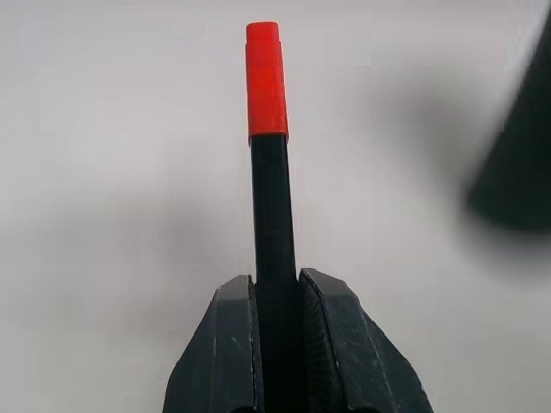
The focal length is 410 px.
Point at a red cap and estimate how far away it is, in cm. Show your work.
Position in the image: (262, 78)
Edges: (245, 80), (283, 78)
Size in the image = sqrt((283 - 245)**2 + (80 - 78)**2) = 38 px
Actual size ~ 1.1 cm
Distance = focal length * actual size / size in the image = 410 * 1.1 / 38 = 11.9 cm
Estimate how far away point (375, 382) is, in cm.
6.2
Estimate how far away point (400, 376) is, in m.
0.064
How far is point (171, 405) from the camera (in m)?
0.062
